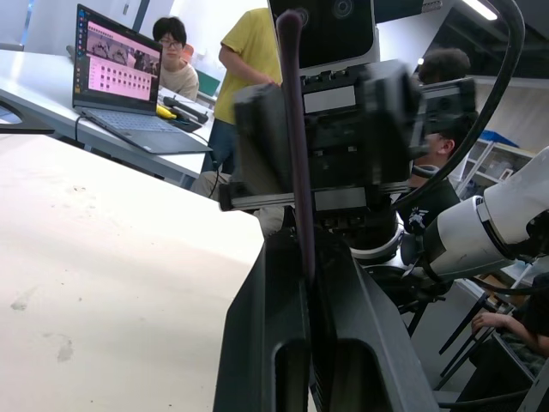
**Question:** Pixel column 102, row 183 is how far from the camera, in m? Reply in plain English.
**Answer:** From the lens, pixel column 102, row 183 is about 0.491 m away.

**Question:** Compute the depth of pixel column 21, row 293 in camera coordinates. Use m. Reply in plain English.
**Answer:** In camera coordinates, pixel column 21, row 293 has a depth of 0.260 m.

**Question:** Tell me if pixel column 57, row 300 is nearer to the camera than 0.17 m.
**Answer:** No.

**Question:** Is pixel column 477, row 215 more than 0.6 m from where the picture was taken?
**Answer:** No.

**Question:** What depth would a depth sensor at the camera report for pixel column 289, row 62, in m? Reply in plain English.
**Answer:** The depth of pixel column 289, row 62 is 0.063 m.

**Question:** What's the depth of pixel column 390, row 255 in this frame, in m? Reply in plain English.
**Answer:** The distance between the lens and pixel column 390, row 255 is 0.296 m.

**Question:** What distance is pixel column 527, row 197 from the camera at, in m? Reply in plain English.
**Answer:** The distance from the camera to pixel column 527, row 197 is 0.238 m.

